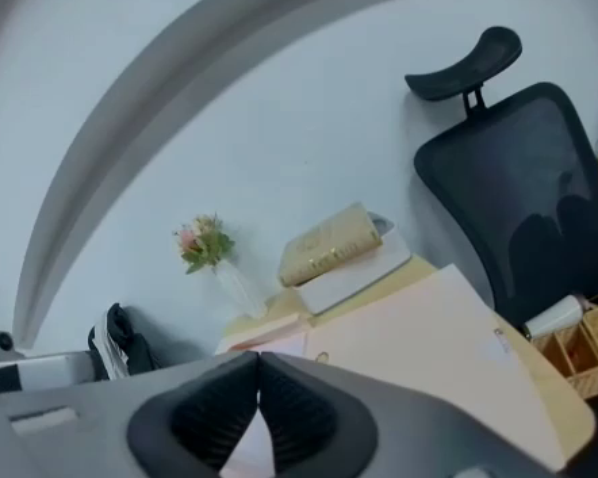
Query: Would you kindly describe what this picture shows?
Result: A tilted view past a dark gripper shows a table with a thick tan book, a white vase of flowers and large pale sheets on it, with a black office chair beside it against a pale wall.
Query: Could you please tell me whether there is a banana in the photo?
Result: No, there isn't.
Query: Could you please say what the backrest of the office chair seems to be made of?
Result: Black mesh fabric in a dark frame.
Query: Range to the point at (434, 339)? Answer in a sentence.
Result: I'd say 10.4 inches.
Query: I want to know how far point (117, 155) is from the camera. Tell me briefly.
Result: Close to 20.1 inches.
